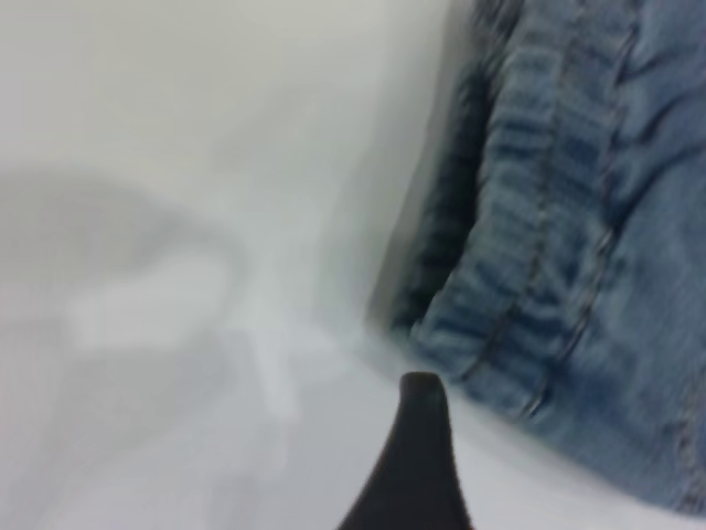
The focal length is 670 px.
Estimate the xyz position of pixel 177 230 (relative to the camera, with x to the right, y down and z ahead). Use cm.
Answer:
(-4.8, -1.1, 17.8)

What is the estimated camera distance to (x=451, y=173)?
0.729 feet

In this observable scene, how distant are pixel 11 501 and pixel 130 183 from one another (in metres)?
0.08

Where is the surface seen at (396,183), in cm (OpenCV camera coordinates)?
(1.1, -2.9, 21.5)

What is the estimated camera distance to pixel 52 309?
0.16 meters

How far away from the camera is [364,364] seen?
20.3 centimetres

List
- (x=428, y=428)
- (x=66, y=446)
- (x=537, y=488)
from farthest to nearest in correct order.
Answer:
(x=537, y=488) > (x=66, y=446) > (x=428, y=428)

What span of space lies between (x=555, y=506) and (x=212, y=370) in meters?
0.14

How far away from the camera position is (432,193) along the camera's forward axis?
0.730 ft

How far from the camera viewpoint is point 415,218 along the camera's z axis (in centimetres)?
21.9

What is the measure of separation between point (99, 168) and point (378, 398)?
0.10 meters

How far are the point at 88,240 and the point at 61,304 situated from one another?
0.67 inches

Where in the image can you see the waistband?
(519, 254)

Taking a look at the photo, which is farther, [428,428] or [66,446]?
[66,446]

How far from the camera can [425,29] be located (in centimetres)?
22.8

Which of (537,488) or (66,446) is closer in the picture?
(66,446)

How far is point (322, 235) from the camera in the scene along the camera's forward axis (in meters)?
0.20

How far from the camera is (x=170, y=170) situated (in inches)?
7.07
